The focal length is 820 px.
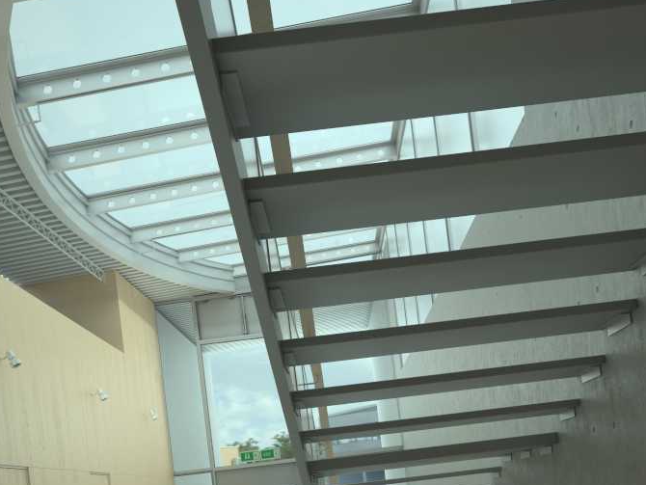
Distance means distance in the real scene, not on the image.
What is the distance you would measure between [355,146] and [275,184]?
390 inches

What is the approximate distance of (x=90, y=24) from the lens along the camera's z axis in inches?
332

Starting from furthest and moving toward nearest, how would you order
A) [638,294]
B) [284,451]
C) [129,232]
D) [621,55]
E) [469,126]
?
[284,451] → [129,232] → [469,126] → [638,294] → [621,55]

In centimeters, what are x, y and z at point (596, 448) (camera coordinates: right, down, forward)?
(141, 102, 407)

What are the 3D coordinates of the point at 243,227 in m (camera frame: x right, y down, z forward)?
(-0.25, -0.04, 2.68)

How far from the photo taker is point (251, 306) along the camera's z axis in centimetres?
1720

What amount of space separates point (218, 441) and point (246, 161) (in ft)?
45.7

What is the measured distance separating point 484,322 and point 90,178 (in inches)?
363

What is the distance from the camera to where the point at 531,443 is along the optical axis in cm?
477

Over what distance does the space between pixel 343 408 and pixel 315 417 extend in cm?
60

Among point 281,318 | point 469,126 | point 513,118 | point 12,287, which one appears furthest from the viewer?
point 12,287

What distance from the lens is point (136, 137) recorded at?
10779 mm

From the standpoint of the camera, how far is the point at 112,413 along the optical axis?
40.9 feet

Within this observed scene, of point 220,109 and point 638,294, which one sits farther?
point 638,294

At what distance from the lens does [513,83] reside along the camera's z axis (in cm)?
254

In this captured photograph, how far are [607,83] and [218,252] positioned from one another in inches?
528

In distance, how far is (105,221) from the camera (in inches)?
517

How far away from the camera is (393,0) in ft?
29.8

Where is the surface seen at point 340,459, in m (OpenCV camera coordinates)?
(0.10, 1.26, 4.76)

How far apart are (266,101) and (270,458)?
14498mm

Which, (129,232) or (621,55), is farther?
(129,232)

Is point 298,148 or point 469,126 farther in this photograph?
point 298,148

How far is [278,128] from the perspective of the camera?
2637 mm
